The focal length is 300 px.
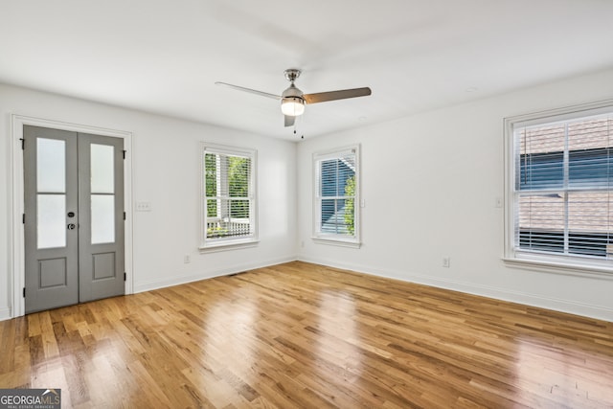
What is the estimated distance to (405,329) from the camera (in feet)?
9.72

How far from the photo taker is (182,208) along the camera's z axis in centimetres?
477

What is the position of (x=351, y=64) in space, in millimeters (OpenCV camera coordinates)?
(444, -1396, 2965)

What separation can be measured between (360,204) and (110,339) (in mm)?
4008

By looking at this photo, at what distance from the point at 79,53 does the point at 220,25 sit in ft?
4.67

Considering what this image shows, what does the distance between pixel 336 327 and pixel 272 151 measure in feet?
13.0

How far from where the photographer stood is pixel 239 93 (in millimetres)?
3646

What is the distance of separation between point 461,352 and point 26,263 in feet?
15.4

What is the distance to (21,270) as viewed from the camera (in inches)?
135

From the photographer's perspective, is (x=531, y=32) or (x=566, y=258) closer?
(x=531, y=32)

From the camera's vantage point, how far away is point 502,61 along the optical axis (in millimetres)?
2908

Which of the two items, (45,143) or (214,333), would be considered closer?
(214,333)

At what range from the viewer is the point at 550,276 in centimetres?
346

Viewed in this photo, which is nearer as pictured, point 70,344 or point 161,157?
point 70,344

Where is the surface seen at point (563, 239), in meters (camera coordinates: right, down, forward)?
(2.99, 0.41, 3.46)

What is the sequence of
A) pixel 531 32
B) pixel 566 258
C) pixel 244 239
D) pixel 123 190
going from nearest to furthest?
pixel 531 32 < pixel 566 258 < pixel 123 190 < pixel 244 239

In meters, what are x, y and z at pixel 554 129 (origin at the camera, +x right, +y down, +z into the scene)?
(2.93, -0.88, 3.52)

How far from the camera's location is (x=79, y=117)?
3.81 metres

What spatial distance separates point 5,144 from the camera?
3.35 meters

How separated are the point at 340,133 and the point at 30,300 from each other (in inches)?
200

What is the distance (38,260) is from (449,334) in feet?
15.2

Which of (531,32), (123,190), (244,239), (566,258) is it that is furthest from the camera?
(244,239)

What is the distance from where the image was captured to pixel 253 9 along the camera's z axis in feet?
6.97
